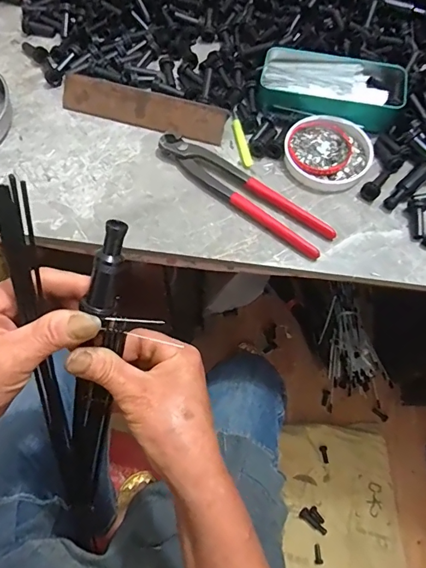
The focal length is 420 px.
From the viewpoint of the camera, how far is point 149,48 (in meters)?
0.506

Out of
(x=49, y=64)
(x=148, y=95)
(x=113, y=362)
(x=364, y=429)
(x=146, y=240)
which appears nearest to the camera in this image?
(x=113, y=362)

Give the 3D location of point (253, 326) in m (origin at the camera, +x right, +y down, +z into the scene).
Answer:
(0.118, 0.123, 1.212)

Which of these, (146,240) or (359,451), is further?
(359,451)

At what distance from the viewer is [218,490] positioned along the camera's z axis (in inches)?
10.39

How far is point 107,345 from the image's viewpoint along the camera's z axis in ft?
0.936

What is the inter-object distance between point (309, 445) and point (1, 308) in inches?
37.87

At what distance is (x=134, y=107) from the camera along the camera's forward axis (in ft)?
1.501

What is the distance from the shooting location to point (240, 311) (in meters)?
1.219

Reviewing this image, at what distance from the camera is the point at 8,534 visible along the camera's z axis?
1.406 ft

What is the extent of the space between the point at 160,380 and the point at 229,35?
44.7 centimetres

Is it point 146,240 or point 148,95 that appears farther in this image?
point 148,95

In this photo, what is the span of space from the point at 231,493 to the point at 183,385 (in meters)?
0.076

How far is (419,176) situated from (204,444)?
0.338 metres

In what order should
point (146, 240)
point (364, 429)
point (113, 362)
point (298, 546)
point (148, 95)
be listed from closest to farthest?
point (113, 362), point (146, 240), point (148, 95), point (298, 546), point (364, 429)

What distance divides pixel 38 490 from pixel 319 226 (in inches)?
16.44

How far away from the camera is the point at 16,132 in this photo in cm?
45.6

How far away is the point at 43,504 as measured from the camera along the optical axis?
0.461 m

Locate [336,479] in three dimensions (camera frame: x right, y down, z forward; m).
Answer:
(0.307, 0.488, 1.041)

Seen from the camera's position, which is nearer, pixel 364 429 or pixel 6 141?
pixel 6 141

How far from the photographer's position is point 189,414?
0.272 metres

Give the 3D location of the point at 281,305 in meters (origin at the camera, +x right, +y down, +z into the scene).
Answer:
(0.200, 0.063, 1.218)

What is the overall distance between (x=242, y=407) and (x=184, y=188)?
29.6cm
